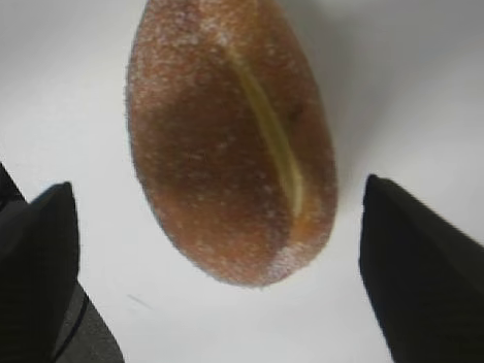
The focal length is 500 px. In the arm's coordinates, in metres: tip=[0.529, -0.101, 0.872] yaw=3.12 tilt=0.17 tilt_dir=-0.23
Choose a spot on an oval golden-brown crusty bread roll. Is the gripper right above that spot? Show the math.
Oval golden-brown crusty bread roll: at (233, 154)
Going straight down, the gripper lands at: (228, 175)
Gap right in the image: about 0.001 m
Gap up in the image: about 0.005 m
Image right, in the arm's axes = (cos(yaw), sin(yaw)) = (cos(3.12), sin(3.12)) = (-1.000, 0.022)
Image up, in the arm's axes = (-sin(yaw), cos(yaw)) = (-0.022, -1.000)
Move = gap right * image right + gap up * image up = 0.001 * (-1.000, 0.022) + 0.005 * (-0.022, -1.000) = (-0.001, -0.005) m
Target = tip + move = (0.529, -0.101) + (-0.001, -0.005) = (0.528, -0.106) m
Length of the move = sqrt((-0.001)^2 + (-0.005)^2) = 0.005 m
Lined up (within 0.02 m)? 0.005 < 0.02, so yes
